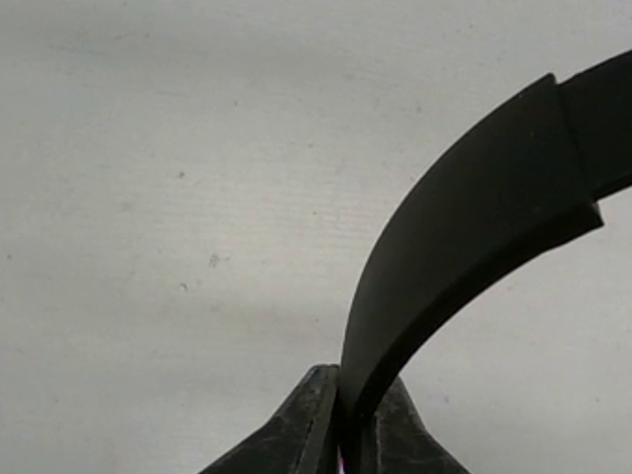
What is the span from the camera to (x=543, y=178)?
84 mm

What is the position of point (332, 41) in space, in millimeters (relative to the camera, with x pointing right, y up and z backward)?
(10, 103, -400)

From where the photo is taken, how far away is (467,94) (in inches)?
16.29

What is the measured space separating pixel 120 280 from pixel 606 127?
1.017ft

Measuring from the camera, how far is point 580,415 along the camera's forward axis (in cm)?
40.7

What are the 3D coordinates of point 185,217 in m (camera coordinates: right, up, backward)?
(-0.064, 0.009, -0.374)

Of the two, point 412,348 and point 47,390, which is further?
point 47,390

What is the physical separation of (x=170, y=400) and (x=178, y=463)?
3.1cm

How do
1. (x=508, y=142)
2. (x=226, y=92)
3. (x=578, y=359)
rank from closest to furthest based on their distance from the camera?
(x=508, y=142) → (x=226, y=92) → (x=578, y=359)

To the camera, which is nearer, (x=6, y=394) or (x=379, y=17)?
(x=6, y=394)

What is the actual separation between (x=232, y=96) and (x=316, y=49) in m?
0.052

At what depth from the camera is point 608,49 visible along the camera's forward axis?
0.437 meters

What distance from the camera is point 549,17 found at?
430 mm

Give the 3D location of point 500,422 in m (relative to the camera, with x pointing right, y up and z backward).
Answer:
(0.104, -0.104, -0.396)

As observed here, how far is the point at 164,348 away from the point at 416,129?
0.177 metres

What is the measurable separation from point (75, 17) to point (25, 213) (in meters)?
0.098

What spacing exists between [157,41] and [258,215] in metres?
0.098

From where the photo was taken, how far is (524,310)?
0.407 meters

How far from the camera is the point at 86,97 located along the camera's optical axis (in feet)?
1.215

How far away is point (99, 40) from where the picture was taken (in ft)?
1.230

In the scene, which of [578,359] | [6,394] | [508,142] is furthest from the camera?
[578,359]

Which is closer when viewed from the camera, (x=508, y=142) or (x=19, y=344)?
(x=508, y=142)

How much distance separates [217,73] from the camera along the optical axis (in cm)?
38.5
